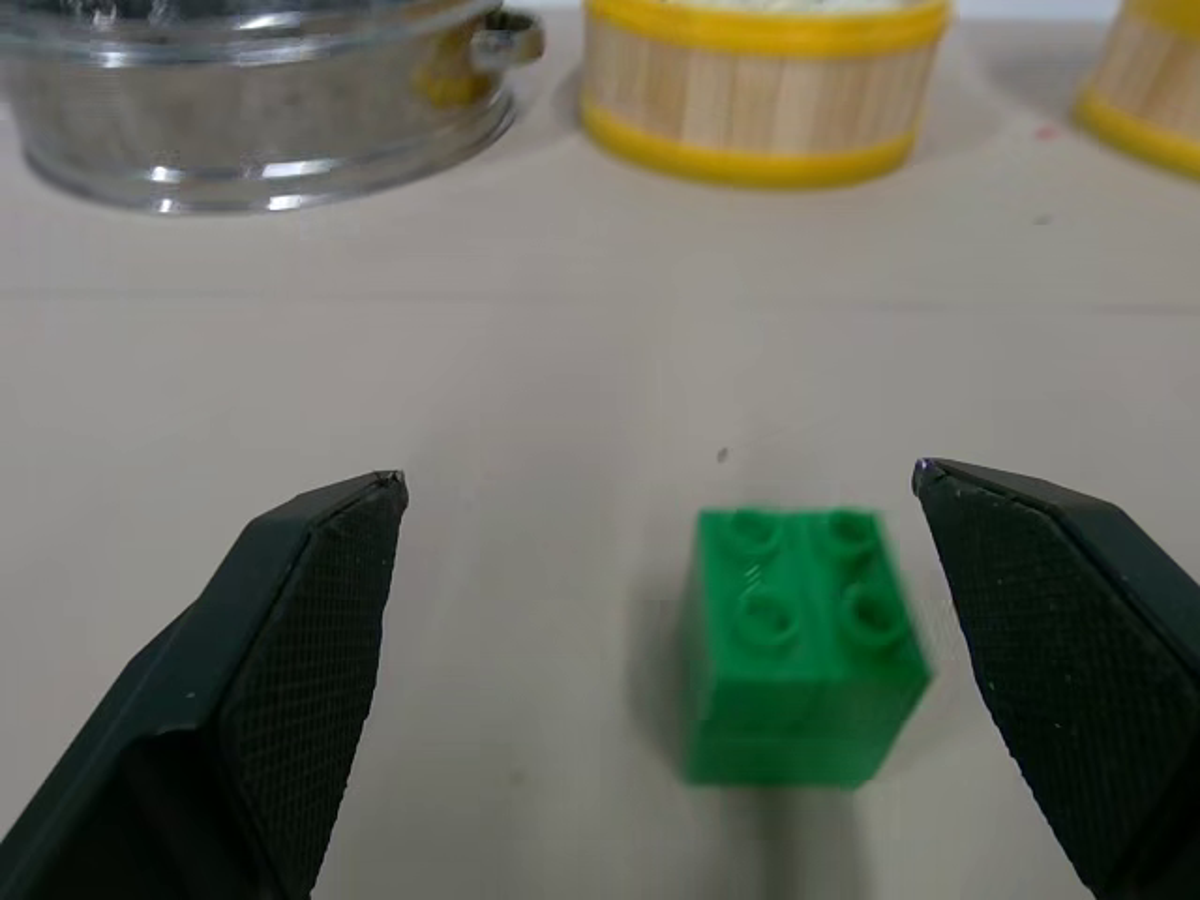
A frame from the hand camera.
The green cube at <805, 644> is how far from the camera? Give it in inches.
4.2 inches
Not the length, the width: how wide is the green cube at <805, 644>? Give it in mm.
31 millimetres
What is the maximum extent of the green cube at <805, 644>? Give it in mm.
48 millimetres
